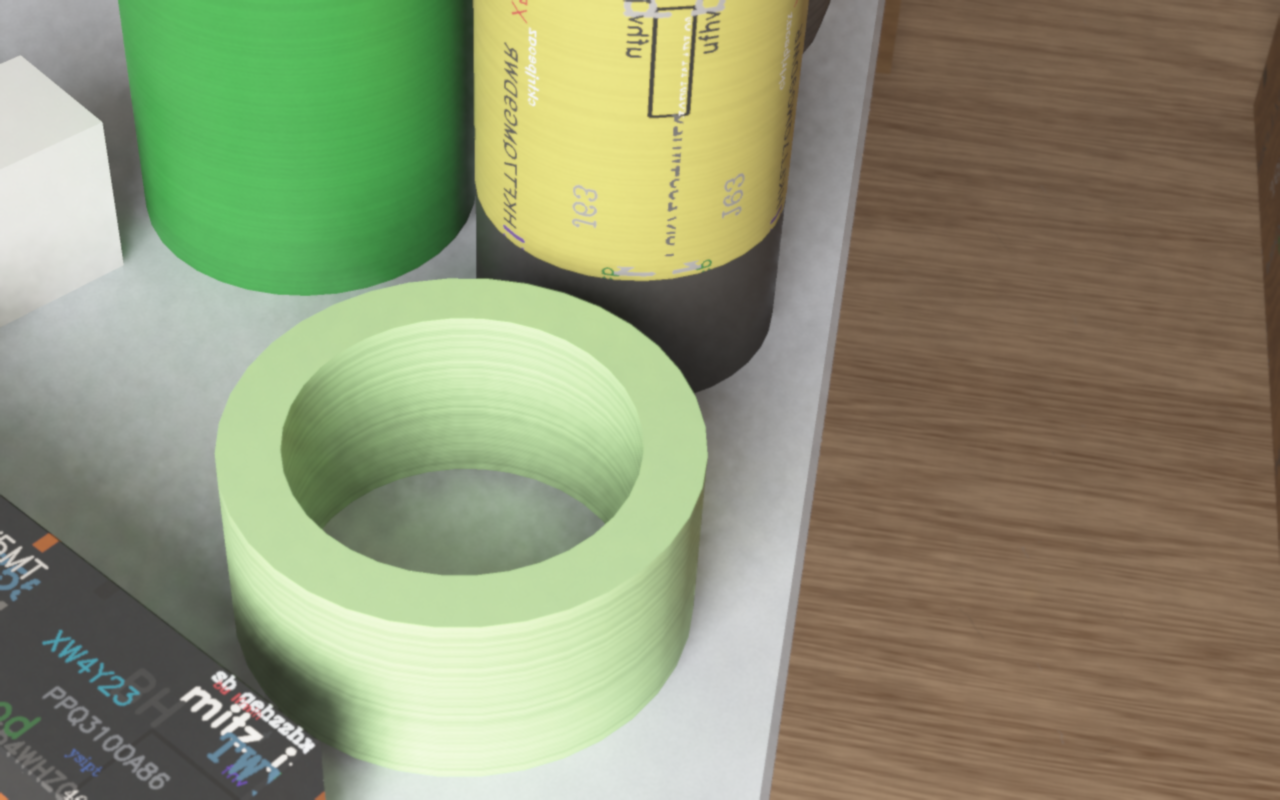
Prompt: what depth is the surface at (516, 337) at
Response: 50.8 cm

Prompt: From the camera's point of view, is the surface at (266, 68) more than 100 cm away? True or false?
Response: False

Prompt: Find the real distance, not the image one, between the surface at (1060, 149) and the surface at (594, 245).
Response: 115.9 cm

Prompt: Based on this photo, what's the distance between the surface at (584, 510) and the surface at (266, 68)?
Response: 12.7 cm

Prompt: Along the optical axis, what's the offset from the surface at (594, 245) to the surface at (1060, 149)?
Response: 110.7 cm

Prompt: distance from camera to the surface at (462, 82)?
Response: 57.1 cm

